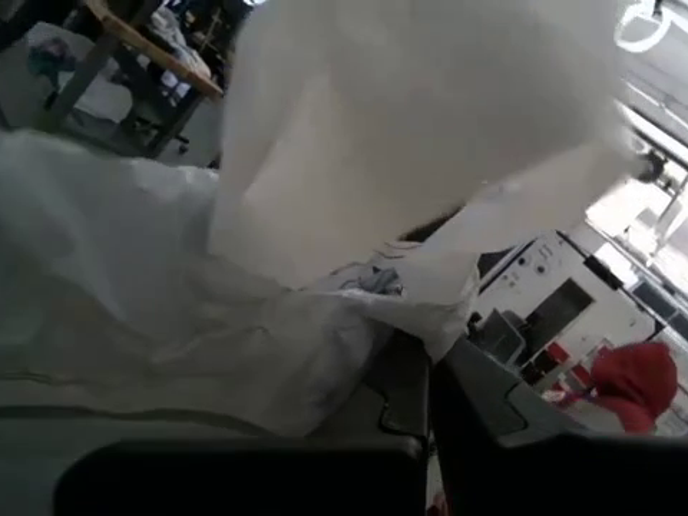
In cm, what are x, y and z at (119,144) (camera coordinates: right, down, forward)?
(-129.0, -65.8, 277.7)

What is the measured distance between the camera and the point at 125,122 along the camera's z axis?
2919 millimetres

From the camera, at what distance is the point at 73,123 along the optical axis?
8.435 ft

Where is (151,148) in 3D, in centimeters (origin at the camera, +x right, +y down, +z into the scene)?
(-117.8, -67.3, 294.5)

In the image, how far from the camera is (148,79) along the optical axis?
2.797 metres

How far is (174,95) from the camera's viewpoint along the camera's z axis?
2897 mm

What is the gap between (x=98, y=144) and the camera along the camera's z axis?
2.628 m

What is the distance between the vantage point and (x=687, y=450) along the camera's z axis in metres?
0.033

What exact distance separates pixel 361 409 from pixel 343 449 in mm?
30

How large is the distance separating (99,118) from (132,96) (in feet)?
0.738

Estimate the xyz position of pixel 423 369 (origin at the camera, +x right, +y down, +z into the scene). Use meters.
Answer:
(0.014, 0.019, 0.078)

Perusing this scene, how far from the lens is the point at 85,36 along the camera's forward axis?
2.671 m

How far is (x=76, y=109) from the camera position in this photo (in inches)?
103.42

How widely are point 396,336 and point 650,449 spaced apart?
6.2 cm

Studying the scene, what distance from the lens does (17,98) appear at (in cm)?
303.8
